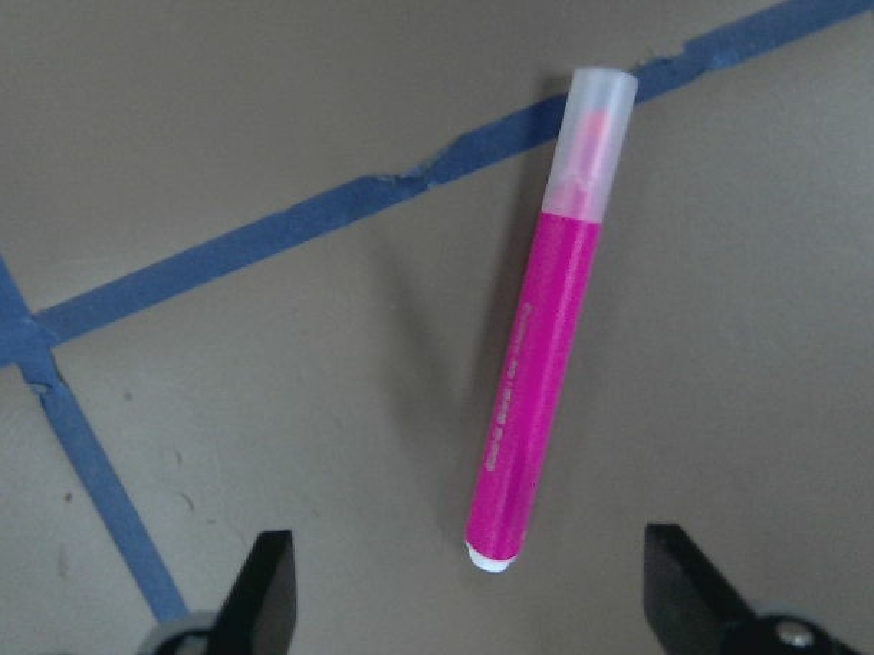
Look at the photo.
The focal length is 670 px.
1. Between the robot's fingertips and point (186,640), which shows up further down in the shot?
point (186,640)
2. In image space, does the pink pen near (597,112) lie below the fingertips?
no
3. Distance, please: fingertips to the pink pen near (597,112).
~11.1 cm
